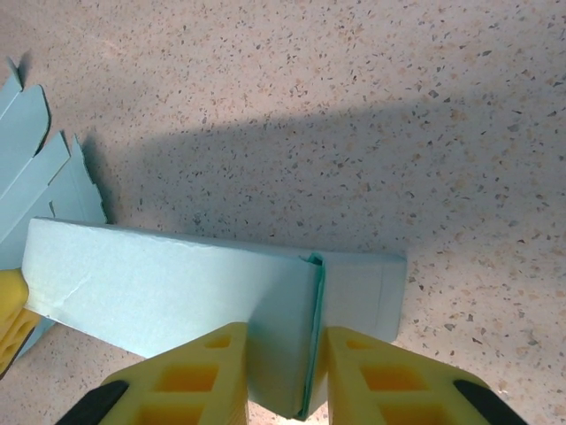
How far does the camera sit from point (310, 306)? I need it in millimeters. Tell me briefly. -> The distance from the camera to point (310, 306) is 86 millimeters.
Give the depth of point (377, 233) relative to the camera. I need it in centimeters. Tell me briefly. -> Point (377, 233) sits 18.1 centimeters from the camera.
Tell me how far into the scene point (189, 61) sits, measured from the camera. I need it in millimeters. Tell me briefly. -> Point (189, 61) lies at roughly 265 millimeters from the camera.
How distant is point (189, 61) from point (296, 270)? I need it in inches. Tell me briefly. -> In the real scene, point (296, 270) and point (189, 61) are separated by 9.2 inches, point to point.
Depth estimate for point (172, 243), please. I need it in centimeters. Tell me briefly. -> Point (172, 243) lies at roughly 11.1 centimeters from the camera.
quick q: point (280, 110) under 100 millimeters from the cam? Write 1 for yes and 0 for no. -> 0
